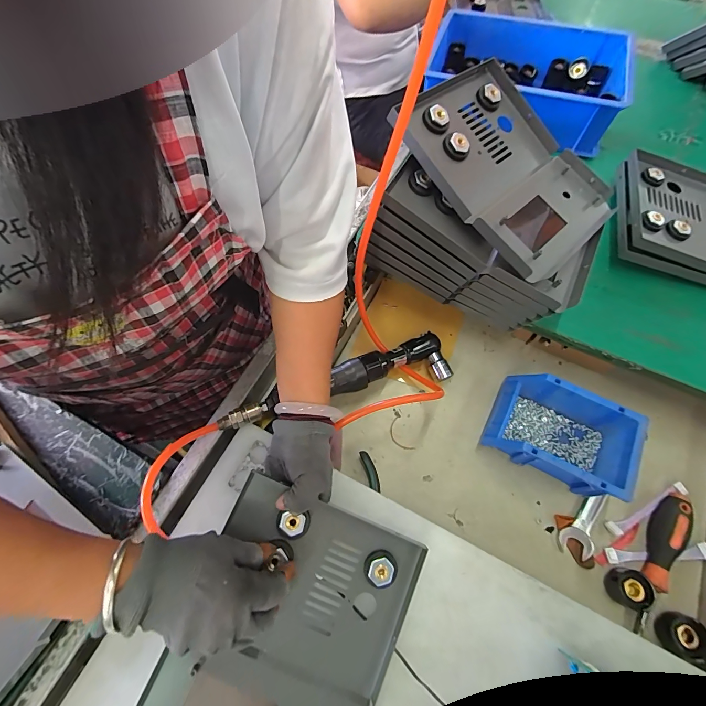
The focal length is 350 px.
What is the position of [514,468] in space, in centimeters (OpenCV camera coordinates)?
(21.1, 15.1, 45.7)

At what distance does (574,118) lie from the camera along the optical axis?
0.528 metres

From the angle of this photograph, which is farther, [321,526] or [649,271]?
[649,271]

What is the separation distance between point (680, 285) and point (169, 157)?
0.591 m

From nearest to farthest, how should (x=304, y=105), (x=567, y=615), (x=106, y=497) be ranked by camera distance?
(x=304, y=105)
(x=567, y=615)
(x=106, y=497)

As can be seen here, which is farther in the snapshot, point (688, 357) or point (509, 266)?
point (688, 357)

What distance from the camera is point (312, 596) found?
324 mm

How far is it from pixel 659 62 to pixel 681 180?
0.357 metres

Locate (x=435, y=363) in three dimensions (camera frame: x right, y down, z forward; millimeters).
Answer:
(116, 14, 493)

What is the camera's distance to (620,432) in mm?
425

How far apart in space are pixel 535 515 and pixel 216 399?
467 mm

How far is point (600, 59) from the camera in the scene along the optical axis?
1.882ft

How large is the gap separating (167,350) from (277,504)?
0.175 meters

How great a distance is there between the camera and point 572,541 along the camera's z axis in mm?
413

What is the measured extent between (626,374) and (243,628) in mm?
555

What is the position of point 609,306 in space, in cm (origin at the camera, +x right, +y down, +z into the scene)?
(33.0, -6.0, 45.0)

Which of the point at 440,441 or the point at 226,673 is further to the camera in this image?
the point at 440,441

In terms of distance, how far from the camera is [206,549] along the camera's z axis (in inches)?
10.20

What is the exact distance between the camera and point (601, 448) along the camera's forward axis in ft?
1.477

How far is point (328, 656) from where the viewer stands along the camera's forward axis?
309 mm

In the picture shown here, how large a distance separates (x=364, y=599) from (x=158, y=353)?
298mm

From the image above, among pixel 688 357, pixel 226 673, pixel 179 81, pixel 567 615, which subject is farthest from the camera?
pixel 688 357

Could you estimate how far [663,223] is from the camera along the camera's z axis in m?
0.448
